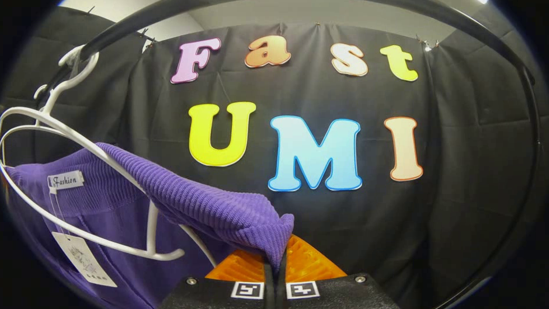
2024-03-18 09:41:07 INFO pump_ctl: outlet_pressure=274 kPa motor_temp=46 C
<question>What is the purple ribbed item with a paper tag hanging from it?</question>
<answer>A piece of clothing</answer>
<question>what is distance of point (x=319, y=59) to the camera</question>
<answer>Seen from the camera, point (x=319, y=59) lies at a depth of 30.2 inches.</answer>
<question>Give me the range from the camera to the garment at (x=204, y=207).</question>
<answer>The z-distance from the camera to the garment at (x=204, y=207) is 3.8 inches.</answer>
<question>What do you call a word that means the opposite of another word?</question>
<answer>It is called an antonym.</answer>
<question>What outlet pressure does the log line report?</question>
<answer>274 kPa</answer>
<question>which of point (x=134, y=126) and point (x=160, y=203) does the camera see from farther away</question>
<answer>Measured from the camera, the farther of point (x=134, y=126) and point (x=160, y=203) is point (x=134, y=126).</answer>
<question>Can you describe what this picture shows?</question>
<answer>A gripper with orange fingers holds part of a purple garment near white hangers, in front of a black curtain with colorful letters spelling "Fast UMI".</answer>
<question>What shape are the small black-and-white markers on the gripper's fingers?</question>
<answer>They are roughly square.</answer>
